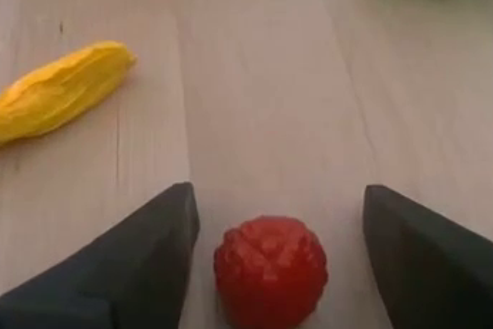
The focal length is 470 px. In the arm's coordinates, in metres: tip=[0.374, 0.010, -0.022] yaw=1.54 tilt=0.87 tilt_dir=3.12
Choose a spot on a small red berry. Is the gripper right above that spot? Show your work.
Small red berry: pixel (271, 275)
Spot straight below the gripper: (284, 212)
Gap right in the image ~ -0.004 m
Gap up in the image ~ -0.018 m
Image right, in the arm's axes = (cos(yaw), sin(yaw)) = (cos(1.54), sin(1.54)) = (0.031, 1.000)
Image up, in the arm's axes = (-sin(yaw), cos(yaw)) = (-1.000, 0.031)
Move = gap right * image right + gap up * image up = -0.004 * (0.031, 1.000) + (-0.018) * (-1.000, 0.031) = (0.018, -0.005) m
Goal = tip + move = (0.374, 0.010) + (0.018, -0.005) = (0.392, 0.005) m
Distance to move = sqrt(0.018**2 + (-0.005)**2) = 0.019 m
Lined up (within 0.02 m)? 0.019 < 0.02, so yes
